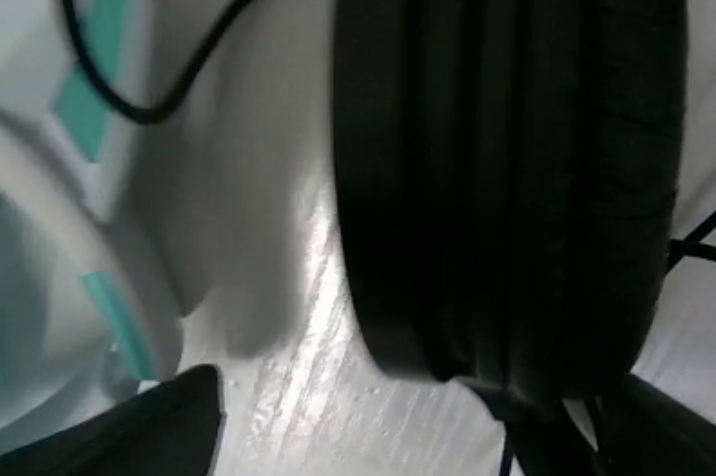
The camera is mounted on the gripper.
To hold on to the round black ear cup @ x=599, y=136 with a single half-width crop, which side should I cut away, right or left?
left
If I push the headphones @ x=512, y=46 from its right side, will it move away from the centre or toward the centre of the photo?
toward the centre
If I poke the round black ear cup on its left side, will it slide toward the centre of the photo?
no
